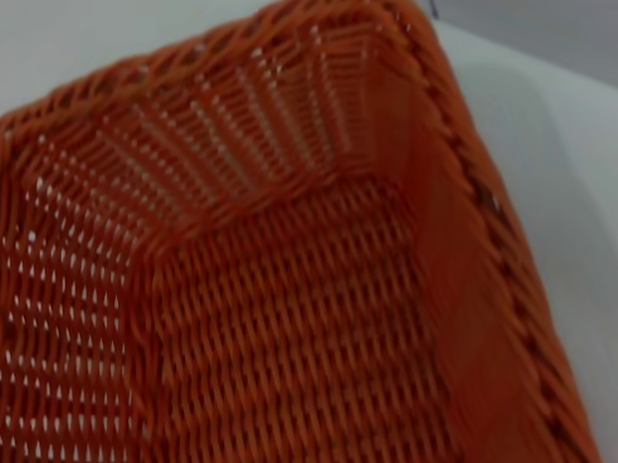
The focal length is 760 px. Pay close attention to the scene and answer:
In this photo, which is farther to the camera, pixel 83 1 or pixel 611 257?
pixel 83 1

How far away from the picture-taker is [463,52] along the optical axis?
39.5cm

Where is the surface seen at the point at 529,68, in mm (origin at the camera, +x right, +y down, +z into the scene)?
(108, -80, 373)

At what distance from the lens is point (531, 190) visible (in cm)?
34.6

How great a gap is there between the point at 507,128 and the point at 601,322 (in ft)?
0.348

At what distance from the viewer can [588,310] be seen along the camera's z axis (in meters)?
0.313

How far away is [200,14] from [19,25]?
0.145 m

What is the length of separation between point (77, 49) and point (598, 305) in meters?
0.368

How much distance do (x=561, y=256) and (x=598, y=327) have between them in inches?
1.40

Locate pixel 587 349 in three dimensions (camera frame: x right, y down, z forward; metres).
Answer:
(0.113, 0.048, 0.306)

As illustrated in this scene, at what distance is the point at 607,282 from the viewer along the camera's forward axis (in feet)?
1.037

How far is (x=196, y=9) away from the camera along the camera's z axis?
488 millimetres

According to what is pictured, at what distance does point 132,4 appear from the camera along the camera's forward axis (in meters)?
0.514

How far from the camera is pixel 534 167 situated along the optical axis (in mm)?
351

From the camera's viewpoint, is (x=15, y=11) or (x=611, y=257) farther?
(x=15, y=11)

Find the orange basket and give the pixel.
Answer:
[314, 352]

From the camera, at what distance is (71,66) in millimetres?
506
